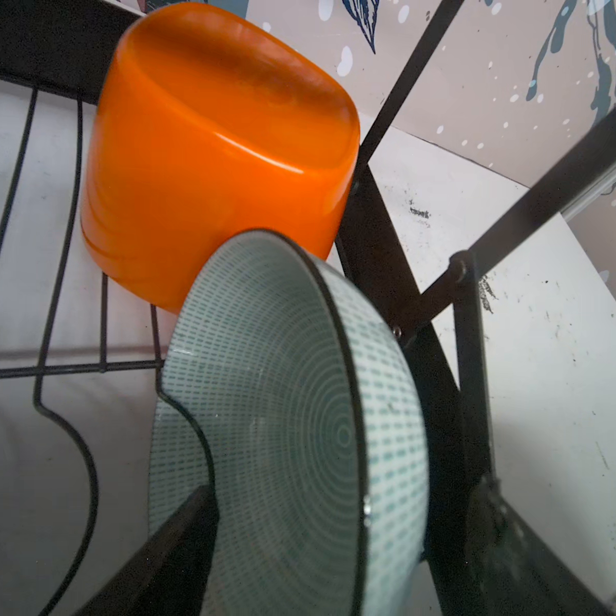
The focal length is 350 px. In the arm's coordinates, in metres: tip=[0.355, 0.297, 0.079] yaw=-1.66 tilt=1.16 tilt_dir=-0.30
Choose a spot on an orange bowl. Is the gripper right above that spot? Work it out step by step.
Orange bowl: pixel (218, 159)
Spot straight below the gripper: (342, 500)
Error right in the image ~ -0.053 m
Error up in the image ~ 0.081 m
Image right, in the arm's axes = (cos(yaw), sin(yaw)) = (cos(-1.66), sin(-1.66)) = (-0.089, -0.996)
Image up, in the arm's axes = (-sin(yaw), cos(yaw)) = (0.996, -0.089)
Move = error right * image right + error up * image up = -0.053 * (-0.089, -0.996) + 0.081 * (0.996, -0.089) = (0.085, 0.046) m
Target = tip + move = (0.355, 0.297) + (0.085, 0.046) = (0.440, 0.343) m
Length of the move = sqrt(0.085**2 + 0.046**2) = 0.097 m
Lined up (within 0.02 m)? 0.097 >= 0.02, so no
